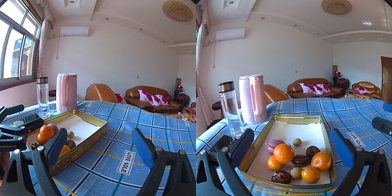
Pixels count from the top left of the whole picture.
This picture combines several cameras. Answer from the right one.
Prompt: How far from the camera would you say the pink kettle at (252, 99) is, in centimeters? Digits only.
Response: 36.5

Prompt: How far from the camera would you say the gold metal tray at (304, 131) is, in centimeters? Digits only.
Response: 33.1

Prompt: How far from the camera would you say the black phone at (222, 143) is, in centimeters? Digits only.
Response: 22.5

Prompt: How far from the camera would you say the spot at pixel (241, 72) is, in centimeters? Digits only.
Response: 204.3

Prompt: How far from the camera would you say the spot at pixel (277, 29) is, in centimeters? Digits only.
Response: 232.8

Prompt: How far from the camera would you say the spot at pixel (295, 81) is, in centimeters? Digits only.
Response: 302.5

